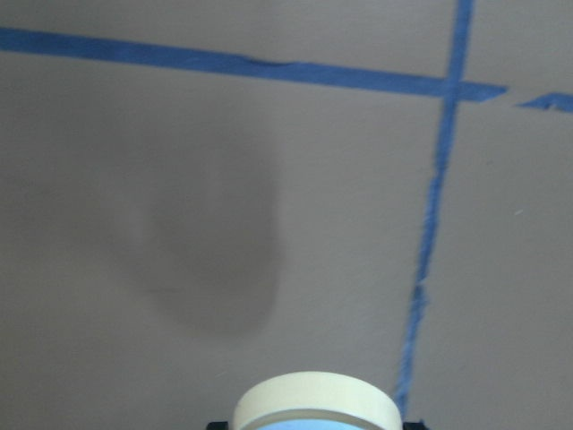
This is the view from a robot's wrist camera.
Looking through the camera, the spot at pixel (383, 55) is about 213 millimetres away.
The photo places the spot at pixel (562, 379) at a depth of 263 millimetres.
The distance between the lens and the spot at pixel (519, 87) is 226 millimetres.
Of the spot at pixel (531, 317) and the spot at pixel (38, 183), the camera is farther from the spot at pixel (531, 317).
